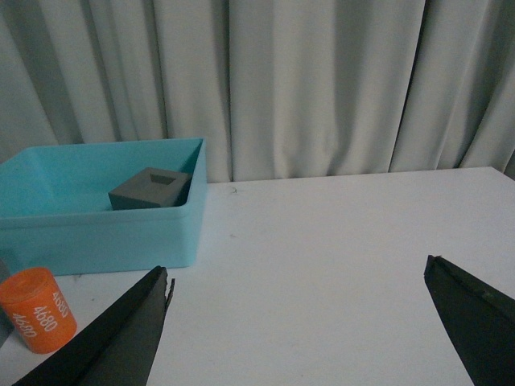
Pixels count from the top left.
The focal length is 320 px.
If the orange cylinder at [33, 301] is pushed straight away from the square-recess cube at [154, 188], which way does the orange cylinder at [33, 301] slide in the image, right or left?
[1] left
[2] right
[1] left
Is the blue box at [140, 239] lost if only the right half of the frame is kept?
[1] yes
[2] no
[1] yes
A gripper heading camera-right to come level with the orange cylinder at [33, 301] halts here. Which error is this, stopped short or overshot?
[1] overshot
[2] stopped short
[1] overshot
Which half, top or bottom, does the blue box at [140, 239] occupy after the frame is given a three-quarter turn anticlockwise?
[1] bottom
[2] top
[2] top
Using top-left origin pixel coordinates, which of the orange cylinder at [33, 301] or the square-recess cube at [154, 188] has the maximum vertical coordinate?
[1] the orange cylinder
[2] the square-recess cube
[1] the orange cylinder
For the quickest grab of the square-recess cube at [154, 188], should the gripper parked at the left or right edge of the picture be used?
[1] right
[2] left
[2] left
